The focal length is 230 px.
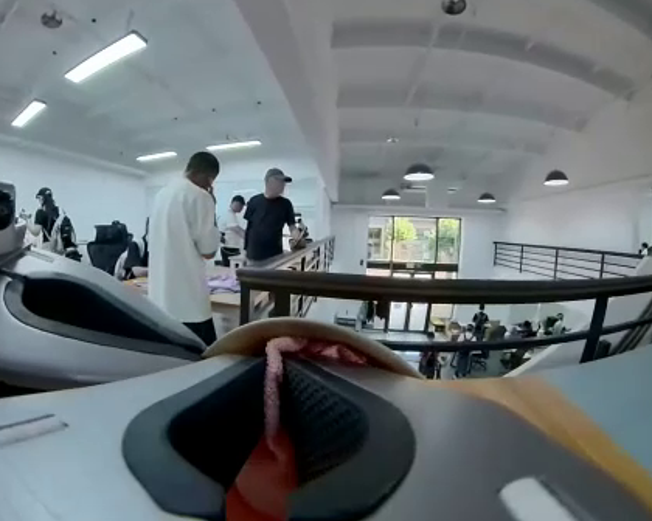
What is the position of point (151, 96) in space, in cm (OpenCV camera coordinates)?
(-326.7, -317.3, 306.5)

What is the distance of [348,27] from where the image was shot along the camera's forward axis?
7.451ft

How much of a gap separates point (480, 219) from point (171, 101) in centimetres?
882.3

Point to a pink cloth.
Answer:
(273, 396)

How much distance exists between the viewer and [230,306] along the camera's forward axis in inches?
47.40

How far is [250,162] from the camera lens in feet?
17.756

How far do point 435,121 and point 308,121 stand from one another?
4.134 metres

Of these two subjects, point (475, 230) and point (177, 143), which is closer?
point (177, 143)

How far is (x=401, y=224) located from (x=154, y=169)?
749.4 cm

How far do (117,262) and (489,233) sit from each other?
8.812 m

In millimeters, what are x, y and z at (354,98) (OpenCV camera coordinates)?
(668, -3059, 3931)

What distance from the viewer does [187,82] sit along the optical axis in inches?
115.90

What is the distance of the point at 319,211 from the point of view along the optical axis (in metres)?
5.835

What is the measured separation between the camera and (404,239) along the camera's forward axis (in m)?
7.009

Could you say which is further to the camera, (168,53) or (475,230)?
(475,230)

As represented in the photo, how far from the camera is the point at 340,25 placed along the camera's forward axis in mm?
2244

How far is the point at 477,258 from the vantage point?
699.7 cm
